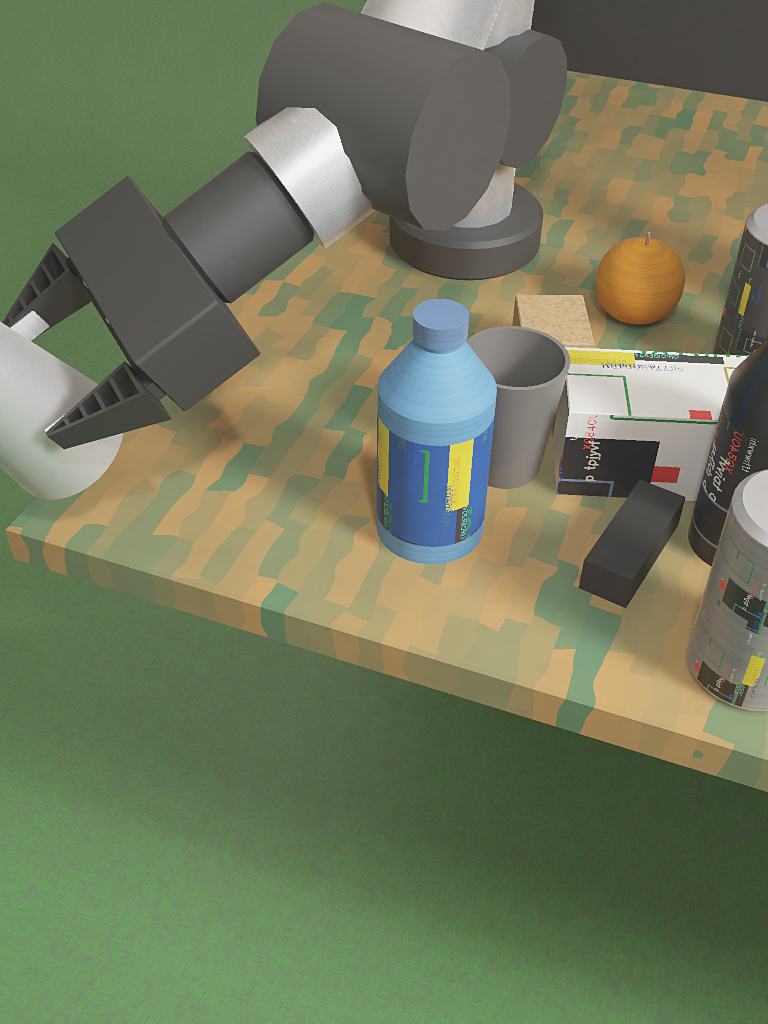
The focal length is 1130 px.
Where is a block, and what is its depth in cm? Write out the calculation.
Location: (631, 543)
Edges: (607, 526), (656, 557)
Size in pixels = sqrt((656 - 607)**2 + (557 - 526)**2) = 58 px
True size ~ 3.4 cm
Depth = focal length * true size / size in pixels = 1130 * 3.4 / 58 = 66.2 cm
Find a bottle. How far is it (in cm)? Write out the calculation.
Location: (434, 440)
Edges: (377, 429), (492, 433)
Size in pixels = sqrt((492 - 377)**2 + (433 - 429)**2) = 115 px
True size ~ 6.5 cm
Depth = focal length * true size / size in pixels = 1130 * 6.5 / 115 = 63.9 cm
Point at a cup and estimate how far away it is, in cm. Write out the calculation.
Location: (521, 406)
Edges: (514, 326), (537, 473)
Size in pixels = sqrt((537 - 514)**2 + (473 - 326)**2) = 149 px
True size ~ 9.6 cm
Depth = focal length * true size / size in pixels = 1130 * 9.6 / 149 = 72.8 cm
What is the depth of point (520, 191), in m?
0.956
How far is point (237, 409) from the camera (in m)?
0.790
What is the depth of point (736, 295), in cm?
77.4
